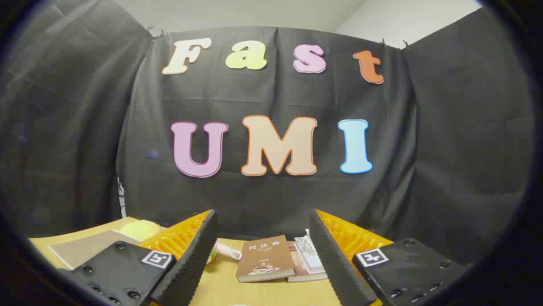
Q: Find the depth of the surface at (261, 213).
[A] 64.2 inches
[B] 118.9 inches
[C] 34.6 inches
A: [C] 34.6 inches
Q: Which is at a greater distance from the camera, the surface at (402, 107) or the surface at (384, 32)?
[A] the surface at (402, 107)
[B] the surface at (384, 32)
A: [B] the surface at (384, 32)
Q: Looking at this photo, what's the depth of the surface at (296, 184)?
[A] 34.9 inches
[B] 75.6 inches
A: [A] 34.9 inches
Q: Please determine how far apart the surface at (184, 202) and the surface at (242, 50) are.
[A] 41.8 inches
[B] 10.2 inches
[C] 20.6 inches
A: [A] 41.8 inches
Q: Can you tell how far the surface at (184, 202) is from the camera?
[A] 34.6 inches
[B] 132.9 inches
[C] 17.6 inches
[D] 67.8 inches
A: [A] 34.6 inches
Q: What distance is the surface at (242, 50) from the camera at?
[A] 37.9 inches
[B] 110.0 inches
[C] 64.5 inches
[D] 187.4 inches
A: [A] 37.9 inches
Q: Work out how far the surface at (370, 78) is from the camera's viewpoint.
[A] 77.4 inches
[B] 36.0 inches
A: [B] 36.0 inches
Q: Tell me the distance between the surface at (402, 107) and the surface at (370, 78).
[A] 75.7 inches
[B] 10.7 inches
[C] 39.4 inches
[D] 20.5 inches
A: [B] 10.7 inches
